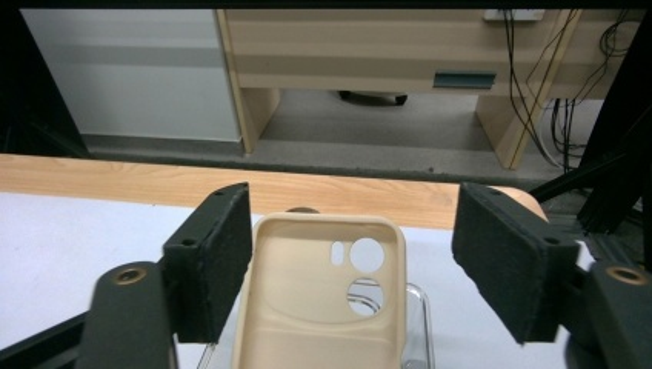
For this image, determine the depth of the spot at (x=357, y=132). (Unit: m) 1.73
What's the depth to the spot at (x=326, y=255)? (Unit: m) 0.18
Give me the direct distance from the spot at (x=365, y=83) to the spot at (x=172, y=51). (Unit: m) 0.76
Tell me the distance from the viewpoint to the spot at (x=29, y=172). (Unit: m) 0.43
